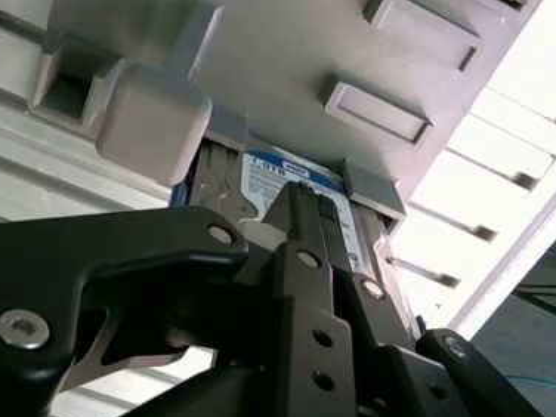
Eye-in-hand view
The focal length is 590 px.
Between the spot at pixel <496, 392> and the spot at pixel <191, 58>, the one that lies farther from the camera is the spot at pixel <191, 58>.
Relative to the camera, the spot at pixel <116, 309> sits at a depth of 98mm.
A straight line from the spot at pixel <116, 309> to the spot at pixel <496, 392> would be 71mm long.
